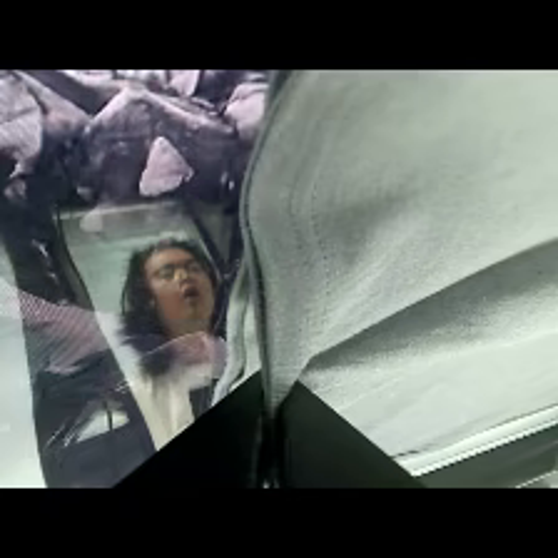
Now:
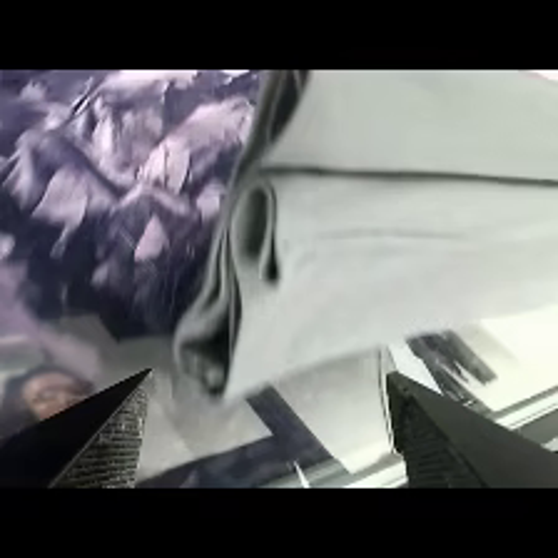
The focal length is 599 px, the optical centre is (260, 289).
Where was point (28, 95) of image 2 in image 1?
out of view
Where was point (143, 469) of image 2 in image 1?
hidden
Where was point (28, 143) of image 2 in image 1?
out of view
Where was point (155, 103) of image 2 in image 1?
out of view
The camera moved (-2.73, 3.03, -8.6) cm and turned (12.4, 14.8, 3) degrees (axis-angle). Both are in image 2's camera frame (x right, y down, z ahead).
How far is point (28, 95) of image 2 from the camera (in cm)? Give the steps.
In image 1: out of view, so can't triangulate
Depth ≈ 19.1 cm
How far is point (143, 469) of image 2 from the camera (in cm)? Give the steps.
In image 1: hidden, so can't triangulate
Depth ≈ 35.8 cm
